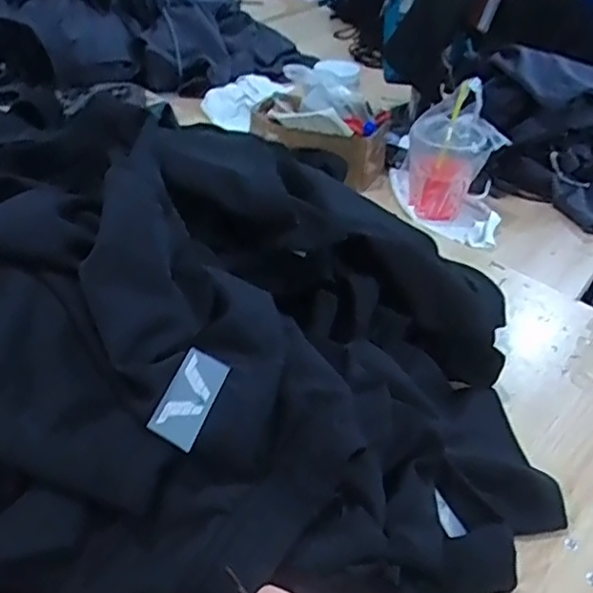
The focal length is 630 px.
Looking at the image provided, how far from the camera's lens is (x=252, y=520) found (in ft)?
1.09

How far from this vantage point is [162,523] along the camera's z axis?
31.7cm

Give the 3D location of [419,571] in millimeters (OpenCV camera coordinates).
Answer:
(83, 186, 424)

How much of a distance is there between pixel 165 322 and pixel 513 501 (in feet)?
1.17

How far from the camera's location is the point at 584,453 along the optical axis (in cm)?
60.6

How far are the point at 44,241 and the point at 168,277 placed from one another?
7.3cm

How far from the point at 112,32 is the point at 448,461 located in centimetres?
110.2

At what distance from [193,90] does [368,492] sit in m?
1.11

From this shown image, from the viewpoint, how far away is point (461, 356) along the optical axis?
63.5 cm

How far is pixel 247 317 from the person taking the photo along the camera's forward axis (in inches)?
16.13

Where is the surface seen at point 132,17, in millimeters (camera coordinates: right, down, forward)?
(-346, -587, 1316)

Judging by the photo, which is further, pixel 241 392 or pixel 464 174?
pixel 464 174

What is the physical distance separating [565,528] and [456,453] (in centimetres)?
11.1

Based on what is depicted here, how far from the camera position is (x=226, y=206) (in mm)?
495

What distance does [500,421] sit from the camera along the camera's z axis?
2.048 ft

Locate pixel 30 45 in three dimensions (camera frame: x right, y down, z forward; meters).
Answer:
(-0.509, -0.482, 1.200)

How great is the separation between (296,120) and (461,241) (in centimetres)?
32.9

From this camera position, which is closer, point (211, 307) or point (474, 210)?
point (211, 307)

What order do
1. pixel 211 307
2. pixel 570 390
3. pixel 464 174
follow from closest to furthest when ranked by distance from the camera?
pixel 211 307 < pixel 570 390 < pixel 464 174

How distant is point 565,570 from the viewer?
0.52m

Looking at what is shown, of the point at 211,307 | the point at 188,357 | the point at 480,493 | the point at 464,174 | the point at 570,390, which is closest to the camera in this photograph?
the point at 188,357

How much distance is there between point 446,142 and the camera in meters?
0.94

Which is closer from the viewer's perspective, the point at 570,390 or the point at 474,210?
the point at 570,390
